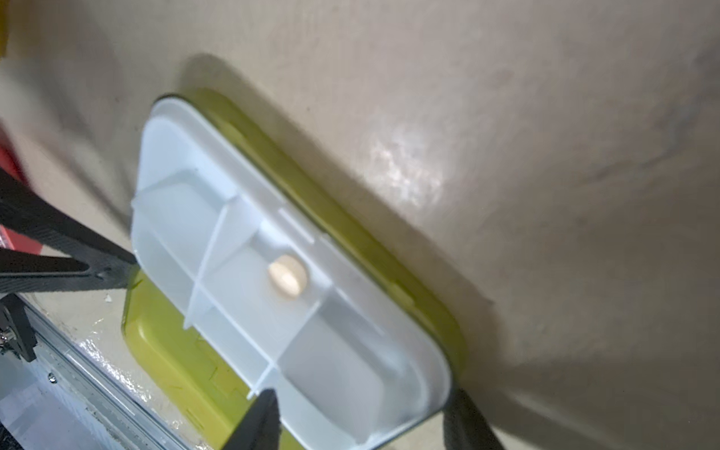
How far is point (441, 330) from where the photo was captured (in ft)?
0.295

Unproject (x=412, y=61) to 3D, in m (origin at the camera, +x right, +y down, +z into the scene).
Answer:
(0.010, -0.028, 0.069)

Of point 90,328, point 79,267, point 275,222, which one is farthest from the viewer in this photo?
point 90,328

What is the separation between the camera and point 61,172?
171 millimetres

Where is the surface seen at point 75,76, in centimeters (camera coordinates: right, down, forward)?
(-9.9, -4.9, 13.2)

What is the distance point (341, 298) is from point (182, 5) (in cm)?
7.6

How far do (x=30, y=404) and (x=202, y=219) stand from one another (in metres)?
0.564

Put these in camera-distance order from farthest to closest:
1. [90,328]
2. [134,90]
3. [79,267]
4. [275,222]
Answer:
[90,328], [79,267], [134,90], [275,222]

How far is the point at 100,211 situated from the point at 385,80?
0.495ft

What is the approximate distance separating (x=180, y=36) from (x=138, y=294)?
114 mm

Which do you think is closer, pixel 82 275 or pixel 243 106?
pixel 243 106

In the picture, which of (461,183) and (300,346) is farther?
(300,346)

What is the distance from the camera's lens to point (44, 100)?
0.151m

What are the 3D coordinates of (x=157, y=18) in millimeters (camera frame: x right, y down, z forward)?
(-53, -50, 97)

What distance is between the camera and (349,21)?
0.234ft

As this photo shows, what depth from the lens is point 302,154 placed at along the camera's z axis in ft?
0.304

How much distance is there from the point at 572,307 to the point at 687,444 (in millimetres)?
32

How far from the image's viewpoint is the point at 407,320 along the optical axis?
0.088 m

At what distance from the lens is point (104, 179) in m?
0.153

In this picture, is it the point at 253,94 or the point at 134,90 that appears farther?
the point at 134,90

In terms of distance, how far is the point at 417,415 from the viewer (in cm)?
9.0

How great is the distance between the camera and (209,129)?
3.56 inches

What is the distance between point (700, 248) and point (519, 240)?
27 mm
